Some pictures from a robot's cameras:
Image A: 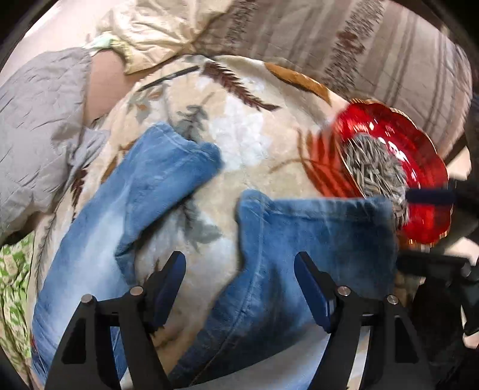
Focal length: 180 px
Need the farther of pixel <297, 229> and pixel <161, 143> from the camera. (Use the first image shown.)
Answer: pixel <161, 143>
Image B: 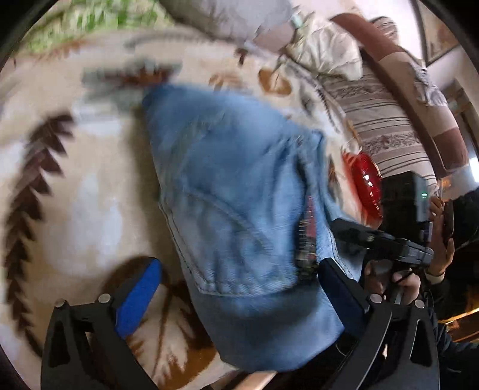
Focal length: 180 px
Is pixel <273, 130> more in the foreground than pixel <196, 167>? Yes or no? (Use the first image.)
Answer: No.
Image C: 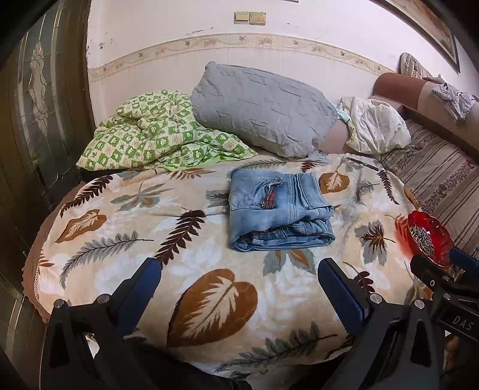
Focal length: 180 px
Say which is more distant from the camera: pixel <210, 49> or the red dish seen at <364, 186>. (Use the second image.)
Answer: red dish seen at <364, 186>
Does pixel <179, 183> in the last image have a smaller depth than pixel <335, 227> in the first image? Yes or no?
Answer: No.
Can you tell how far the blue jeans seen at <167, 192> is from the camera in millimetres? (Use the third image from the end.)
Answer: 164
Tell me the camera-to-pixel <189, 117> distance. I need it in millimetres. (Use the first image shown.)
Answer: 257
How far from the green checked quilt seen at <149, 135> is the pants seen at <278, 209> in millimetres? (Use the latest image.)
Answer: 539
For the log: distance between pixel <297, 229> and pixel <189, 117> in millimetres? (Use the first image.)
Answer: 227
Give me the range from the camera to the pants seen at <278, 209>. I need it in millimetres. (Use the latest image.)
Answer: 328
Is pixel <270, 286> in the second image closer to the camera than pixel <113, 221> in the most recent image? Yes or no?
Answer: Yes.
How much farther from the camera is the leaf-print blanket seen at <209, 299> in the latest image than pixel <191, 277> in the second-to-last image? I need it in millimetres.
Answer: 149
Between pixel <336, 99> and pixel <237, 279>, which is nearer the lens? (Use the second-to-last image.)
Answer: pixel <237, 279>
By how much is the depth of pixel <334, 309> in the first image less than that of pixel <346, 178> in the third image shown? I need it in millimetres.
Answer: 494
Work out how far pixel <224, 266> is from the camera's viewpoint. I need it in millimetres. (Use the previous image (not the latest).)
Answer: 97
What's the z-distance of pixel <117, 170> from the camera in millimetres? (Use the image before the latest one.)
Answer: 123
